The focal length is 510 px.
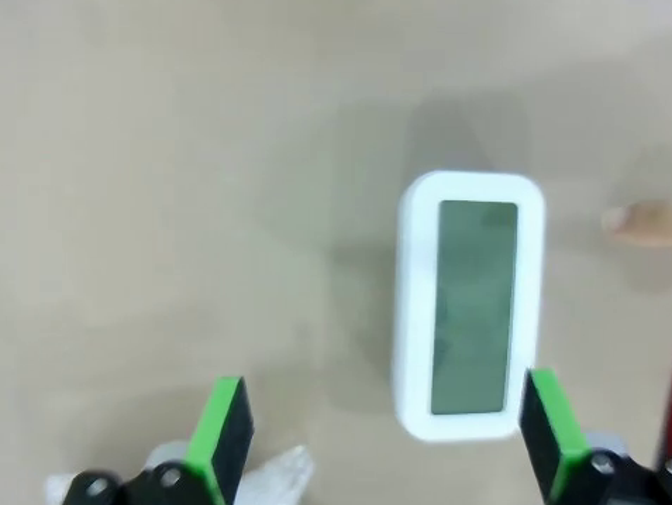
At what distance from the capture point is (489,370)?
245 mm

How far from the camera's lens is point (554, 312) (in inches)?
11.48

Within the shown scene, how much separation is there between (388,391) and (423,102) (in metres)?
0.169

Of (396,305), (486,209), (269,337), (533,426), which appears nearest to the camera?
(533,426)

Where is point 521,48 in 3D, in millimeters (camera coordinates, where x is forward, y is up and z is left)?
(282, 125, -112)

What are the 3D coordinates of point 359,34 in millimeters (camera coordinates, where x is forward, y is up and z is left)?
(280, 126, -12)

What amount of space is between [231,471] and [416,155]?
212 millimetres

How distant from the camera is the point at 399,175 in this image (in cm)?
28.6

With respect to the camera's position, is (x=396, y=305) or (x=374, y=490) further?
(x=374, y=490)

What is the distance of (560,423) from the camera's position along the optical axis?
0.106 m

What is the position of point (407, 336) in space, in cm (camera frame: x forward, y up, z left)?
(24.5, -4.1, -3.4)

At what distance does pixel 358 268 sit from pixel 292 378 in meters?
0.074

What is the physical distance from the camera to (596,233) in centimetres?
28.9

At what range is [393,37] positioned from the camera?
0.921ft

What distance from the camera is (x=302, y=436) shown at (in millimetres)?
293

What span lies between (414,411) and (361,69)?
189 mm

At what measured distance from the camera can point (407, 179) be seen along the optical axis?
28.6cm

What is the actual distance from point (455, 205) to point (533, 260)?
0.048 m

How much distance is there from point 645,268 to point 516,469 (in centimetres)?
15.6

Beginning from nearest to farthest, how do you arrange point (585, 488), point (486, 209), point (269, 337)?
1. point (585, 488)
2. point (486, 209)
3. point (269, 337)

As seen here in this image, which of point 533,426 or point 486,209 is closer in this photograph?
point 533,426

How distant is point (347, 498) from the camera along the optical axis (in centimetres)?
29.6

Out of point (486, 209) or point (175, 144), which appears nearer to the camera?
point (486, 209)
